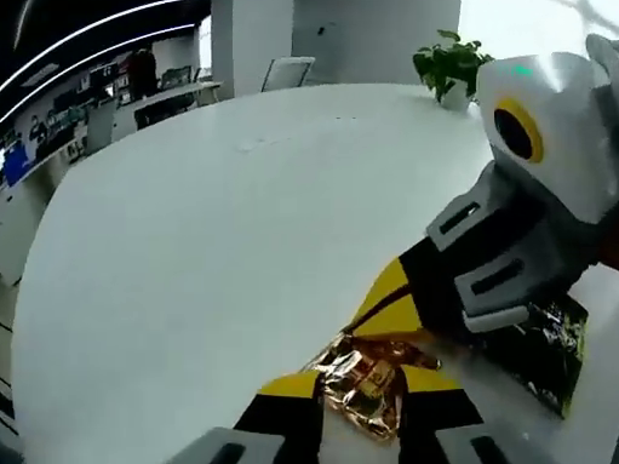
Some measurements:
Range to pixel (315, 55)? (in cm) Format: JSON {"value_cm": 282.7}
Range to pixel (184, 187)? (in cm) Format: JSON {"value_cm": 31.2}
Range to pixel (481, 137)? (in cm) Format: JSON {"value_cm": 50.3}
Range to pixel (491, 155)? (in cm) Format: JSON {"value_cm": 40.5}
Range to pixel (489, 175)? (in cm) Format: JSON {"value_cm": 11.5}
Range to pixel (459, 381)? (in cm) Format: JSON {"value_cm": 11.3}
